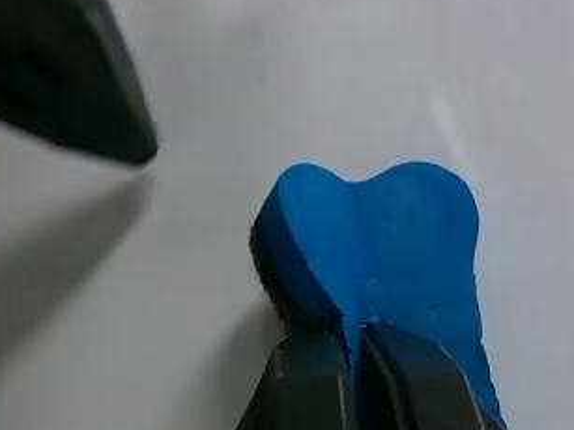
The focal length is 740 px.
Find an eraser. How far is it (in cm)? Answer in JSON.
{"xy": [380, 253], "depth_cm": 10.7}
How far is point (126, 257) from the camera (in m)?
0.14
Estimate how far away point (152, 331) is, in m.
0.13
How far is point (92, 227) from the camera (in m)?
0.14
